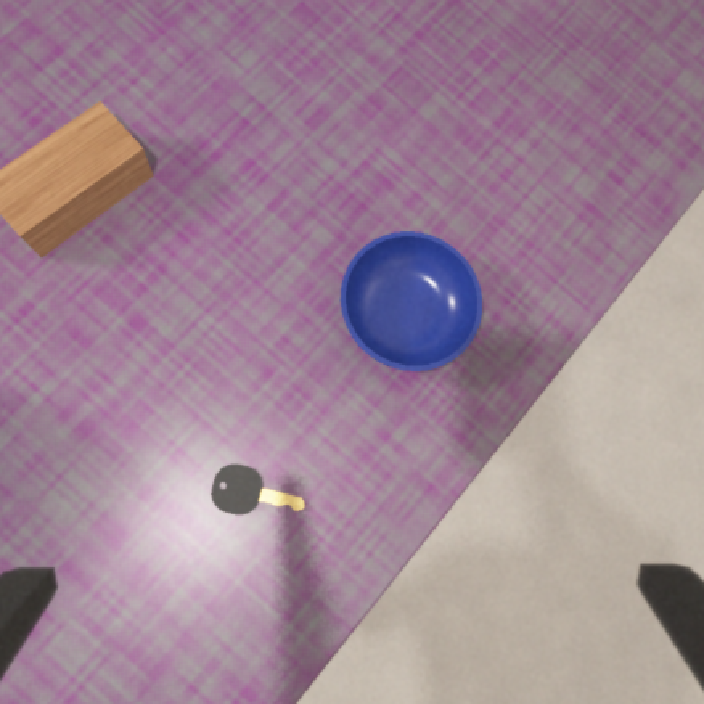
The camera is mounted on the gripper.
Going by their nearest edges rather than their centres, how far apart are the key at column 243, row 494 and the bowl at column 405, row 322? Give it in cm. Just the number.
8.8
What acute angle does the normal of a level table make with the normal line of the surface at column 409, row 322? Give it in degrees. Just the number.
0
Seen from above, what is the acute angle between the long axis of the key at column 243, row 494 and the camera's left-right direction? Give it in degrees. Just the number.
14
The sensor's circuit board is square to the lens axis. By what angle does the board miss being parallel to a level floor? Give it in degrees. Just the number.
14
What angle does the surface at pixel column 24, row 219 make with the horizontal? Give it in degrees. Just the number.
1
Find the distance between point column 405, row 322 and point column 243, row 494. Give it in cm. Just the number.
13.9
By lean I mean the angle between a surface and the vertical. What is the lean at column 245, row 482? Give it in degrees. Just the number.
90
